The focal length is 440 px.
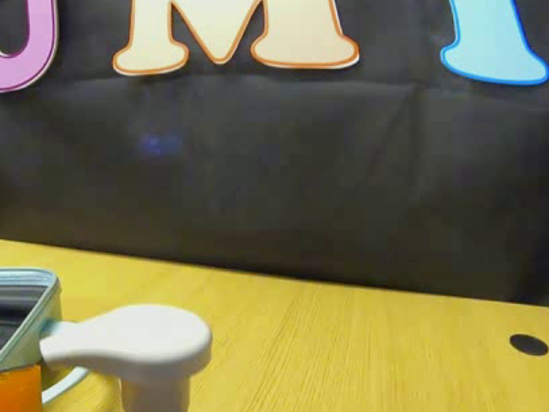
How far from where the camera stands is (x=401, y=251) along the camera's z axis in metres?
0.63

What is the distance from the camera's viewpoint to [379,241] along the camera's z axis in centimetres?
63.7

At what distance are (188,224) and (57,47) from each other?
0.42 m

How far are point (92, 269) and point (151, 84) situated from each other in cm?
35.5

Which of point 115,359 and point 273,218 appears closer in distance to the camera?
point 115,359

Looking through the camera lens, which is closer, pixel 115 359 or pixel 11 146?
pixel 115 359

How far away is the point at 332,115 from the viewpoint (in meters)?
0.61

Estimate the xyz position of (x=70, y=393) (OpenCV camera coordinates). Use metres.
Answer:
(-0.181, 0.193, 0.324)

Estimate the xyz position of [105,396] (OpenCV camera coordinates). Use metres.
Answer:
(-0.147, 0.193, 0.329)

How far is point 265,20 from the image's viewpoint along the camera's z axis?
1.965 ft

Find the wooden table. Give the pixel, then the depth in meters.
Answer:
(414, 411), 0.338 meters

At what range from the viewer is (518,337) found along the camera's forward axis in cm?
48.5

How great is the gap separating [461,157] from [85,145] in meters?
0.59

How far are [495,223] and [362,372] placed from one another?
13.98 inches

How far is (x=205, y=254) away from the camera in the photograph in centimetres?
68.9

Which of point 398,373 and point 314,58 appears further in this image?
point 314,58

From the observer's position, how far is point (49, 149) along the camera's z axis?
676 mm

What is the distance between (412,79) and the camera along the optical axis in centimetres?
58.2
